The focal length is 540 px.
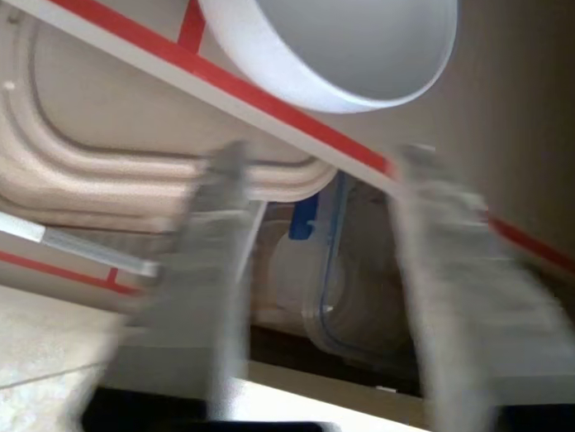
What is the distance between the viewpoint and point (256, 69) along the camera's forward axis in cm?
18.3

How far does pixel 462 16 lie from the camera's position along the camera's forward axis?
0.33m

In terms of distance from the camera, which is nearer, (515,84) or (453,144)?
(453,144)

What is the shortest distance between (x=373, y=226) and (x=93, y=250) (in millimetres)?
277

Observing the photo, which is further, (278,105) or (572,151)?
(572,151)

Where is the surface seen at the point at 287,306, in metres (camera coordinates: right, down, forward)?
(-0.001, 0.090, 0.541)

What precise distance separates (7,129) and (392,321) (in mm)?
408

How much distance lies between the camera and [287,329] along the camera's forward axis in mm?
556

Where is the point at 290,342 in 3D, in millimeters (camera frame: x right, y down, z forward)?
(2, 134, 575)

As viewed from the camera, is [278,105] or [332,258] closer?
[278,105]

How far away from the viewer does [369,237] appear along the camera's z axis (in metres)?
0.54

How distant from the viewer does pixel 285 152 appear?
34.5 cm

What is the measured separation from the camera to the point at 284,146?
13.54 inches

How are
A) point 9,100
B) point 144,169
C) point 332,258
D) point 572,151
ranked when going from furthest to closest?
point 332,258 → point 572,151 → point 144,169 → point 9,100

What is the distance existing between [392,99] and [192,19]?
0.09 meters

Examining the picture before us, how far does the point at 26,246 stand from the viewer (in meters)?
0.53

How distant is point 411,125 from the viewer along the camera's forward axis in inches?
11.39

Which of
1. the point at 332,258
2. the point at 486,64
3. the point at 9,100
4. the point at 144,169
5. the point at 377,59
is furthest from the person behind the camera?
the point at 332,258

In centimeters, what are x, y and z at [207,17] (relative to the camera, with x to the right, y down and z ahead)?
(-2.8, -6.8, 18.1)

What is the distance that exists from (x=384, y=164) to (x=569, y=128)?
20.5 centimetres

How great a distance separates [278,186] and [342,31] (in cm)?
13.7

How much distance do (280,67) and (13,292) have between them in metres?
0.44

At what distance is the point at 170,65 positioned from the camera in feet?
0.68
